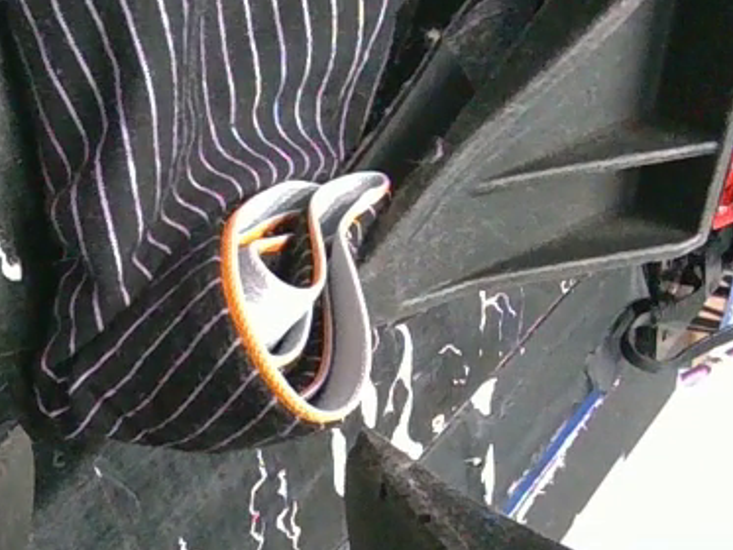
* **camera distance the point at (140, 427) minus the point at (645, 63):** -4cm
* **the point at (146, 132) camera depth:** 13cm
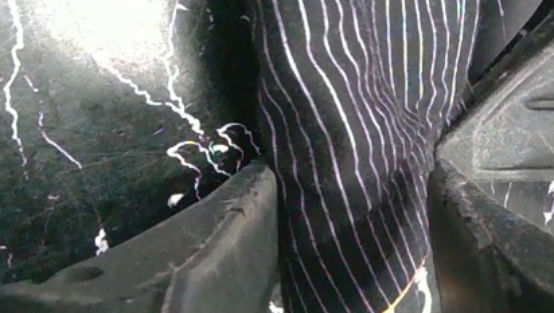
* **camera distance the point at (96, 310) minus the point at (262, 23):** -8cm
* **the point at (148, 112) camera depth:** 13cm
